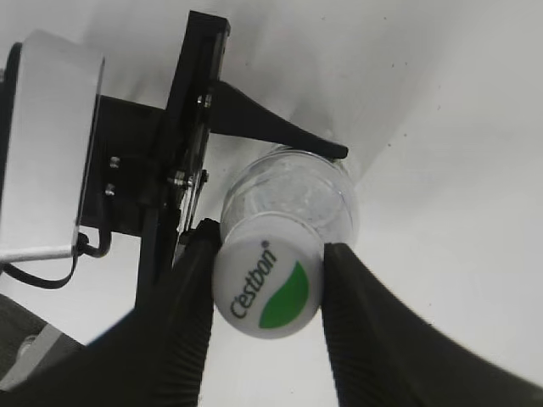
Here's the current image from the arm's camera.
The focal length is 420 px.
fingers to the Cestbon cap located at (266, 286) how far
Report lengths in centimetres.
1.1 centimetres.
